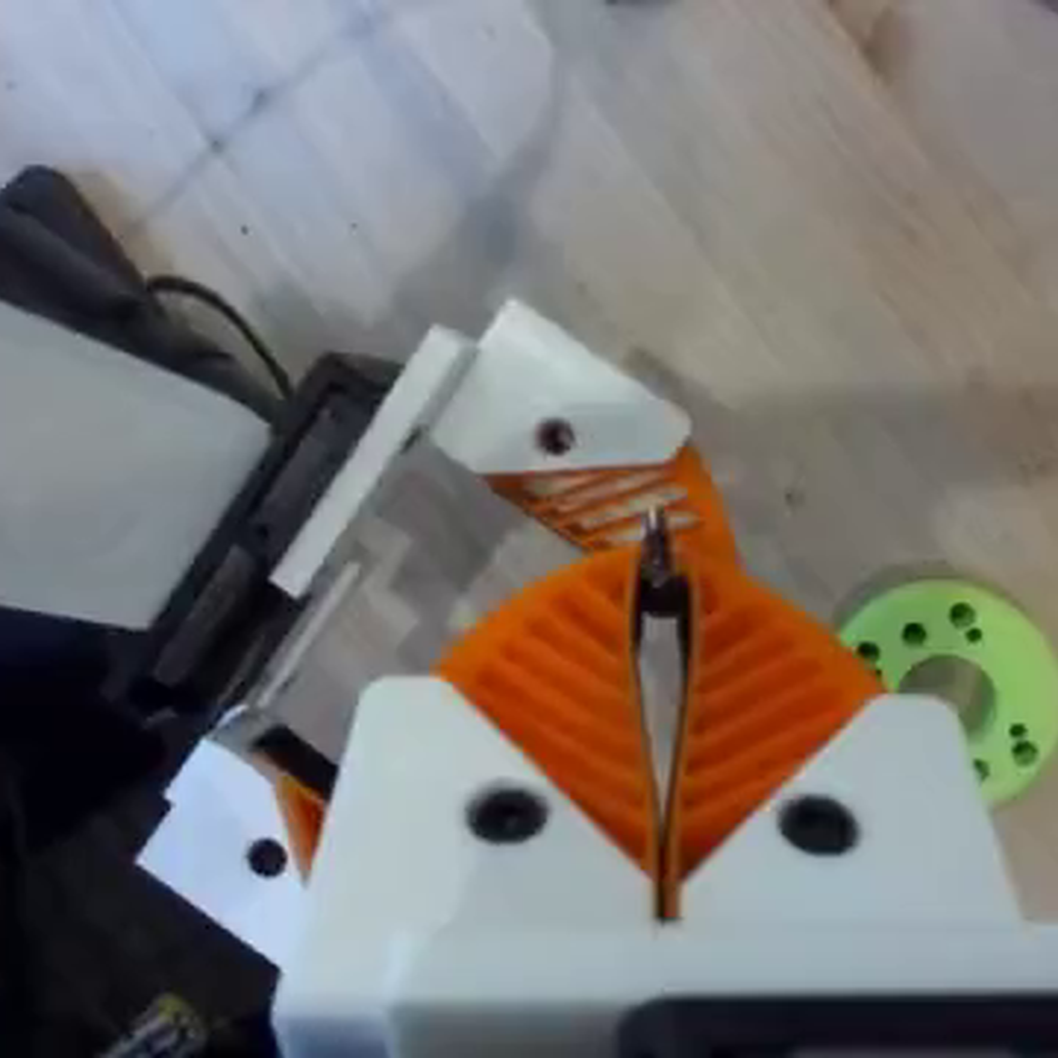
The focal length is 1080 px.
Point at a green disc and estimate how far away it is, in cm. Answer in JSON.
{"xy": [947, 642], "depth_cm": 40.7}
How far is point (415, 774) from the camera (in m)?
0.128
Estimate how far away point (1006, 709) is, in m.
0.406
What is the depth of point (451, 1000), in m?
0.096
